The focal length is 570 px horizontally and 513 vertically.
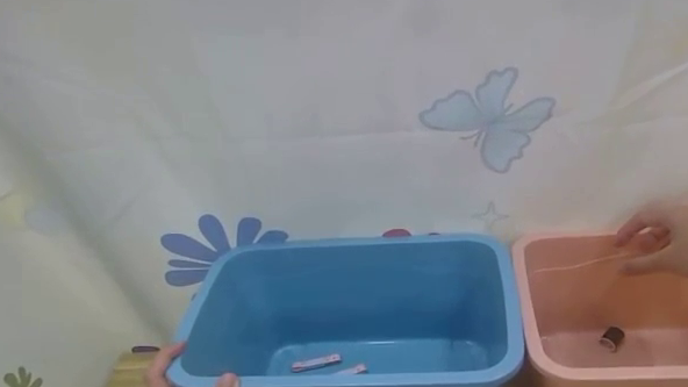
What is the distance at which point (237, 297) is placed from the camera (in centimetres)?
67.1

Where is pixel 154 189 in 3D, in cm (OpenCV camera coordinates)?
(-19.4, -0.1, 62.8)

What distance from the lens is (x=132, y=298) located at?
73.5 cm

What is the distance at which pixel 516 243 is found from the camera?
2.048ft

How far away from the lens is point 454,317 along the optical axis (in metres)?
0.698

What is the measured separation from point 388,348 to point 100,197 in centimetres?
38.4

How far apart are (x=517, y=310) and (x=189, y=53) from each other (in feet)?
1.261

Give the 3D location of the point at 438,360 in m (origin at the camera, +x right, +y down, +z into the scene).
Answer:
(0.121, 0.236, 0.696)

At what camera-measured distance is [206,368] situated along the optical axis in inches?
23.91

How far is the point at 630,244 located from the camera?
23.83 inches

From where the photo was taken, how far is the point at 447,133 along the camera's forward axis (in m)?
0.557

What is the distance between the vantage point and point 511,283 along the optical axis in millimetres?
555

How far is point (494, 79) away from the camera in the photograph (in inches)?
20.41

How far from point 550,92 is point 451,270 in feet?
0.845

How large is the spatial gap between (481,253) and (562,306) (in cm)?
14.3

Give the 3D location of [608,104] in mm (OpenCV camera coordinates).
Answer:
(247, -91, 527)

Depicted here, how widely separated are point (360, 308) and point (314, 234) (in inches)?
5.24
